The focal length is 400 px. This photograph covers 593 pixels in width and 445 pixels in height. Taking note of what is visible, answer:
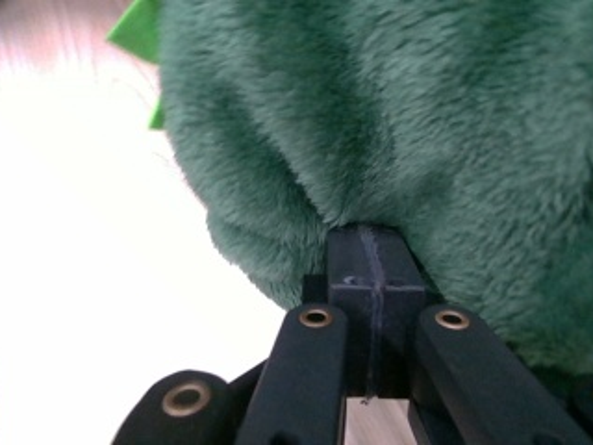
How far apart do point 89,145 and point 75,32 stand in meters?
0.071

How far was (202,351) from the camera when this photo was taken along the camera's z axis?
11.7cm

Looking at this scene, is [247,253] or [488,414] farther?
[247,253]

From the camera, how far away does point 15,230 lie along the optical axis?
5.98 inches

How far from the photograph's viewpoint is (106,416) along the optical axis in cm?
11.6

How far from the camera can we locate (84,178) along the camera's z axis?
0.154 meters

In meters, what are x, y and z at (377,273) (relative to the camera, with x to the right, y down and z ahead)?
(0.016, 0.010, 0.077)

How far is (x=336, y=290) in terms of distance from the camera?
7.5cm

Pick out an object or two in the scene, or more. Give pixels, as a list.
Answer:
- bright green tag [136,28]
- fleece [484,119]

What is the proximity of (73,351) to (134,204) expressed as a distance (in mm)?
50

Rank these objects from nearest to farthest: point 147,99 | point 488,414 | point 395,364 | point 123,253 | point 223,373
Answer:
point 488,414 → point 395,364 → point 223,373 → point 123,253 → point 147,99

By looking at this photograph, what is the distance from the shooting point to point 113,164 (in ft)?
0.506

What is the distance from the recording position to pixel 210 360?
0.379 feet

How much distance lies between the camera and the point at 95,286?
13.5 centimetres

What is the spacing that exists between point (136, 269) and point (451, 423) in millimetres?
106

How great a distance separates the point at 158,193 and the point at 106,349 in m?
0.053

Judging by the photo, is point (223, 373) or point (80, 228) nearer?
point (223, 373)

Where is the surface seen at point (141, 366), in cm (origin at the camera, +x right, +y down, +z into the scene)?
(-4.5, 4.2, 12.0)
